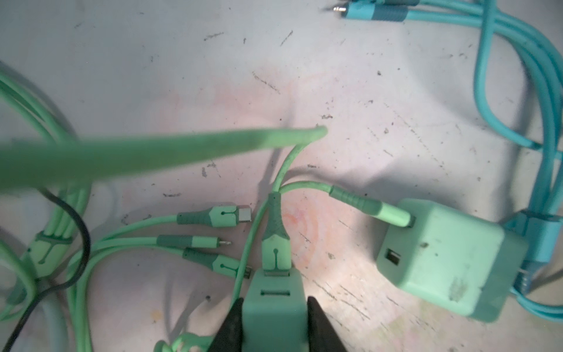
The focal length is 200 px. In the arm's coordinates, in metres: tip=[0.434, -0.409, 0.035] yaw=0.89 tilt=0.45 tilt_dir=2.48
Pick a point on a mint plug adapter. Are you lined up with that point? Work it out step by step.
Mint plug adapter: pixel (274, 317)
Spot straight below the gripper: (272, 307)
Gap right in the picture ≈ 0.001 m
Gap up in the picture ≈ 0.008 m, after correcting for the viewing angle (in raw pixels, the point is below the landing spot)
Picture right, in the arm's axes = (cos(yaw), sin(yaw)) = (cos(0.89), sin(0.89)) = (0.629, 0.777)
Picture up, in the arm's axes = (-sin(yaw), cos(yaw)) = (-0.777, 0.629)
Move = gap right × picture right + gap up × picture up = 0.001 × (0.629, 0.777) + 0.008 × (-0.777, 0.629) = (-0.006, 0.006) m
Target = tip + move = (0.434, -0.409) + (-0.006, 0.006) = (0.428, -0.403) m
Distance to move = √((-0.006)² + 0.006²) = 0.008 m
Lined up (within 0.02 m)? 0.008 < 0.02, so yes
